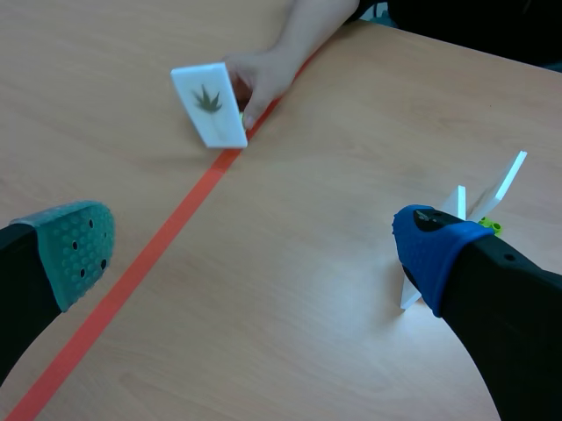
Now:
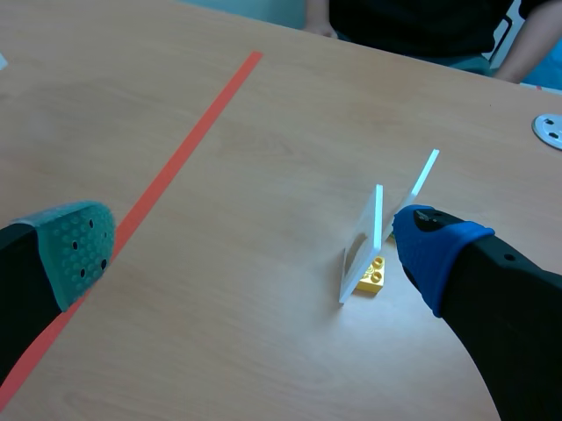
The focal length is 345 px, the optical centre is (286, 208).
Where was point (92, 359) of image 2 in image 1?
[147, 342]
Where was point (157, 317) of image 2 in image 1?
[211, 305]
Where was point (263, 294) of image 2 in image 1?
[320, 292]
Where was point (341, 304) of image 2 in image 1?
[402, 310]
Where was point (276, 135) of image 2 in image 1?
[336, 128]
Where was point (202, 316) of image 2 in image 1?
[257, 309]
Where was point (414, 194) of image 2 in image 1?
[498, 197]
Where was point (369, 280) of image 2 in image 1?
hidden
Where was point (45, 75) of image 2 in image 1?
[109, 58]
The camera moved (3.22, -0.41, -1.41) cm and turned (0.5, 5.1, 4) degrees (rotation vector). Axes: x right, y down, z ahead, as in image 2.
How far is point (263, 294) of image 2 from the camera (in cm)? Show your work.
In image 1: (320, 292)
Lens distortion: small
Corrected for the turn = (320, 292) rotated by (-0.5, -5.1, -4) degrees = (295, 293)
Parallax in x = 295 - 263 = 32 px
Pixels from centre = 295 - 286 = 9 px
Depth = (focal length * move right - pixels from centre * move ahead) / parallax = (345 * 3.22 - 9 * (-1.41)) / 32 = (1110.9 - (-12.69)) / 32 = 1123.59 / 32 = 35.1 cm
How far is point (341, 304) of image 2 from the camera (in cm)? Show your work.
In image 1: (402, 310)
Lens distortion: small
Corrected for the turn = (402, 310) rotated by (-0.5, -5.1, -4) degrees = (376, 303)
Parallax in x = 376 - 341 = 35 px
Pixels from centre = 376 - 286 = 90 px
Depth = (focal length * move right - pixels from centre * move ahead) / parallax = (345 * 3.22 - 90 * (-1.41)) / 35 = (1110.9 - (-126.9)) / 35 = 1237.8 / 35 = 35.4 cm
